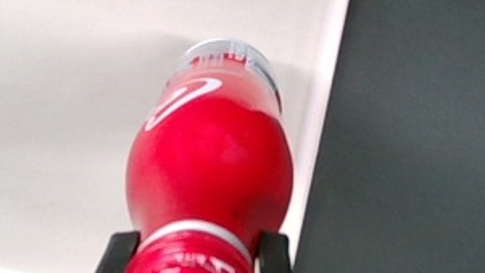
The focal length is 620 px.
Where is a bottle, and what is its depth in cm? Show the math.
Position in the image: (210, 170)
Edge pixels: (129, 211), (280, 225)
Apparent size = sqrt((280 - 129)^2 + (225 - 211)^2) = 152 px
True size ≈ 4.1 cm
Depth = focal length * true size / apparent size = 620 * 4.1 / 152 = 16.7 cm
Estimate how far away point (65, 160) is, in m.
0.36
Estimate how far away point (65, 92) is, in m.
0.36
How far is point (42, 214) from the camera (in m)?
0.36
